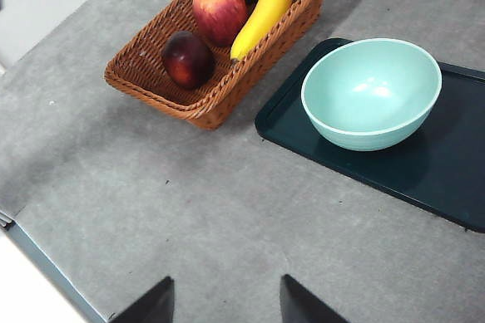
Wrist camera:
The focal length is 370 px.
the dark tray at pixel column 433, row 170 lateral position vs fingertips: 189 millimetres right
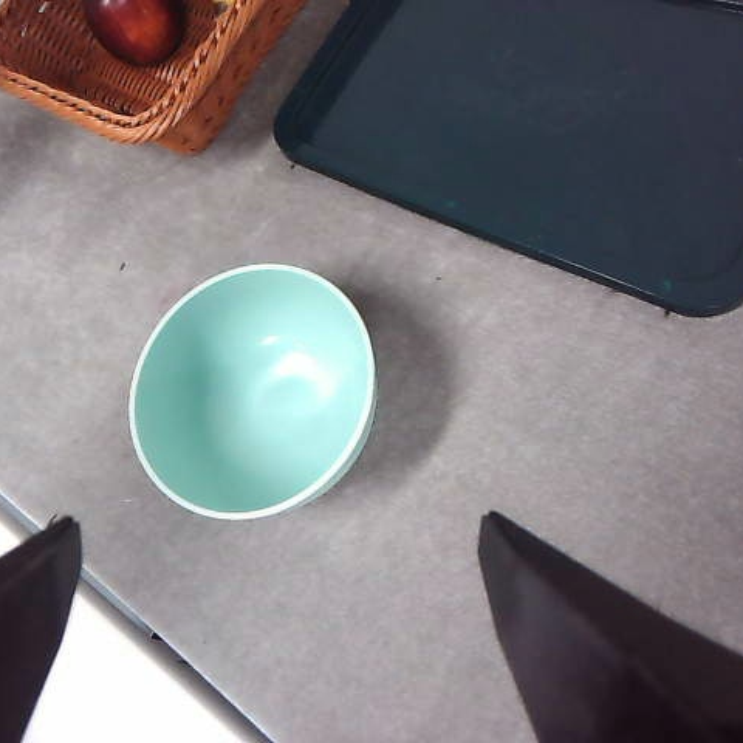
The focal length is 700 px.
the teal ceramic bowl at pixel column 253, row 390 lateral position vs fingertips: 15 millimetres left
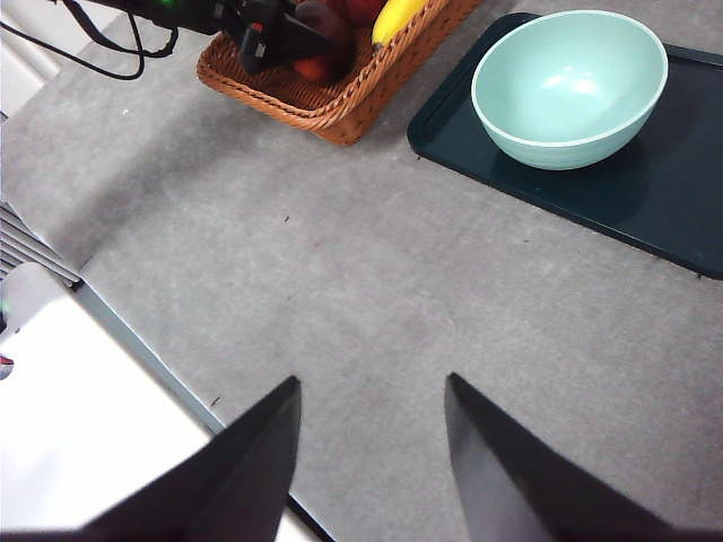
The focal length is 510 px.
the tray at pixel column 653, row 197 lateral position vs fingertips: 184 millimetres right
